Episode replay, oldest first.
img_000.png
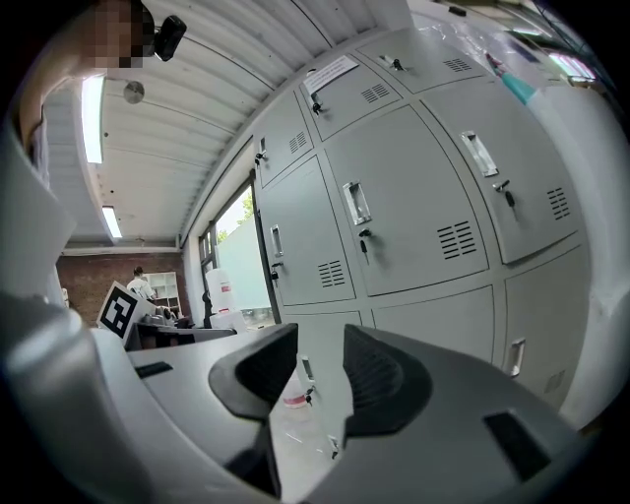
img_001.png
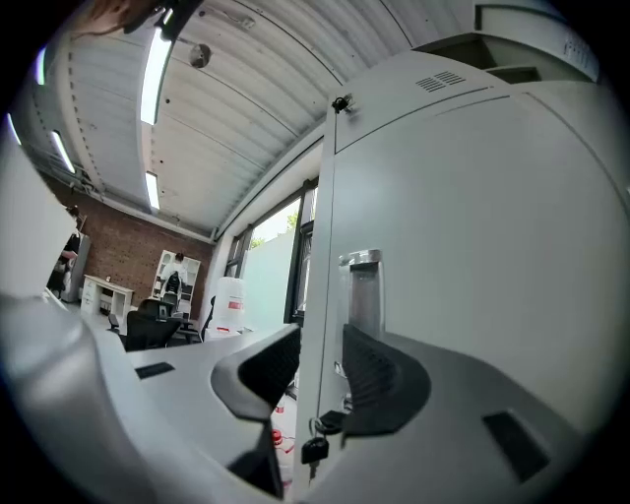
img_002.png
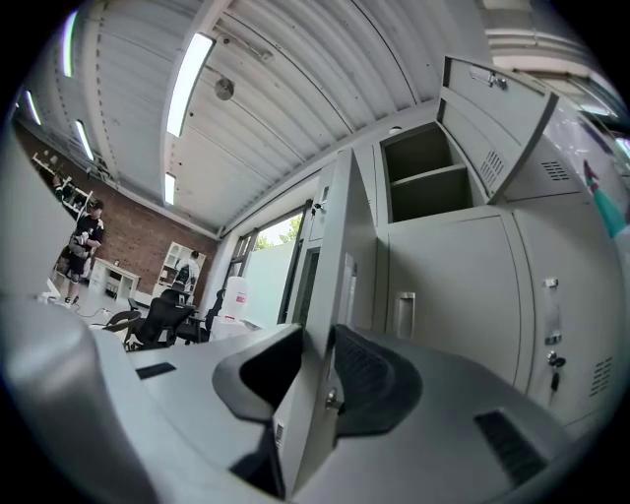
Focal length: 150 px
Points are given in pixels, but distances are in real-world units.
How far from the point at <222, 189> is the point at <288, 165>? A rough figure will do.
1550 mm.
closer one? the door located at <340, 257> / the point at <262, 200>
The door located at <340, 257>.
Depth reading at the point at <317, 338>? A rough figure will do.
104 mm.
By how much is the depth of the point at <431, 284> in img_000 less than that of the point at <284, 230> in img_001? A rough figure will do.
1613 mm.
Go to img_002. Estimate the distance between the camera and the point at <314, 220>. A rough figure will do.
579 mm.
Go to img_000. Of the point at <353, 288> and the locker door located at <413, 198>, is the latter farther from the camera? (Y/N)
N.
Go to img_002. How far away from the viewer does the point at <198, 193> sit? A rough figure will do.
2608 mm.
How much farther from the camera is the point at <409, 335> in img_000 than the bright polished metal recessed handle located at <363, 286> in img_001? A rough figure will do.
158 mm.
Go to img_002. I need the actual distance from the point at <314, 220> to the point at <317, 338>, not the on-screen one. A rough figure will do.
513 mm.
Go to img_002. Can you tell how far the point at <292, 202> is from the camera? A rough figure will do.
2154 mm.
